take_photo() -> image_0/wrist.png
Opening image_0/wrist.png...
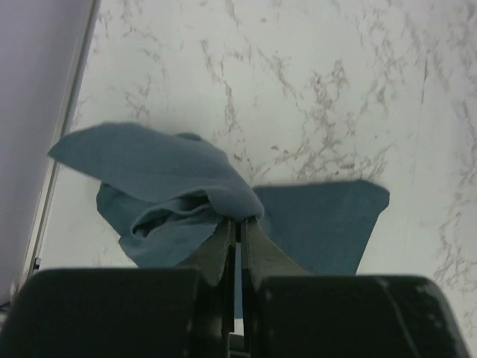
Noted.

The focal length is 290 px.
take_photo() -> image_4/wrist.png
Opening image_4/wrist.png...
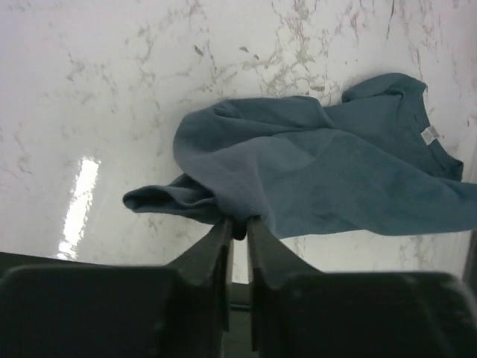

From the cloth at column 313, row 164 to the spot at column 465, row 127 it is 15.1 inches.
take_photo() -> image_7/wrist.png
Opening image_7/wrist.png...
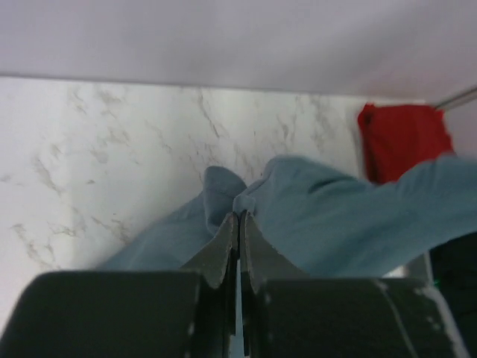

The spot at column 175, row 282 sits 1.3 inches from the camera.
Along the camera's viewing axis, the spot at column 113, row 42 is 15.9 inches out.
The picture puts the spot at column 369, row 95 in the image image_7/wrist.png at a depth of 27.3 inches.
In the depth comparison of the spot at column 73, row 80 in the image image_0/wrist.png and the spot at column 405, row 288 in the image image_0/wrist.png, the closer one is the spot at column 405, row 288 in the image image_0/wrist.png.
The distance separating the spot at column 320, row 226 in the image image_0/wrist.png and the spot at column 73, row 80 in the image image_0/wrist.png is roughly 19.8 inches.
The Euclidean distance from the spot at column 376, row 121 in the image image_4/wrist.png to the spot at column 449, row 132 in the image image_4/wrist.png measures 8.0 inches.
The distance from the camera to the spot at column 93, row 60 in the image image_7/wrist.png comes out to 17.2 inches.
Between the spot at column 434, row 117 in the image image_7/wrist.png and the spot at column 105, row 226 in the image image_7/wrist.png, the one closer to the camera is the spot at column 105, row 226 in the image image_7/wrist.png.
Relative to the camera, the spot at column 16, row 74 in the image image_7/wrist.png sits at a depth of 17.5 inches.
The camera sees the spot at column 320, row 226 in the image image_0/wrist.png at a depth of 18.8 inches.
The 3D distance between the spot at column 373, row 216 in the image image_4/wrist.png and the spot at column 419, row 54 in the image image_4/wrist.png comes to 12.5 inches.
